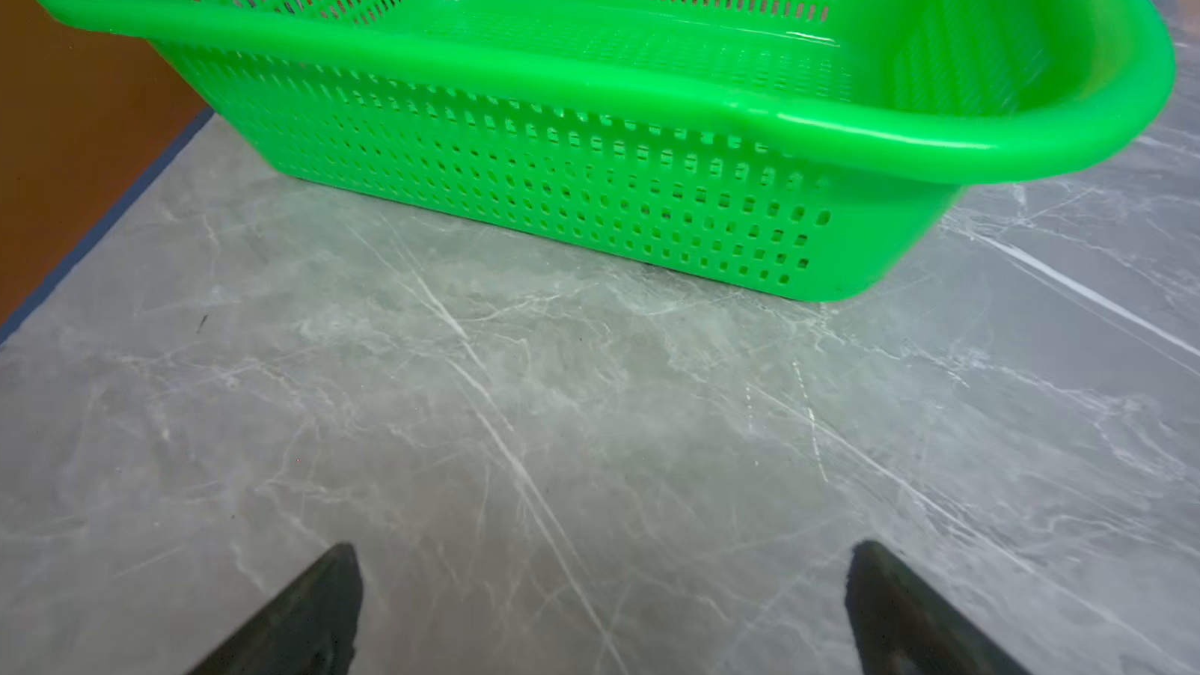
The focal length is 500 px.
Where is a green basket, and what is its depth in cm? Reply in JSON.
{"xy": [529, 78], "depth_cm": 12.3}
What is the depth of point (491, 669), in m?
0.132
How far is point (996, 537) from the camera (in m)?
0.146
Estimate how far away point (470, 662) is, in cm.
13.3
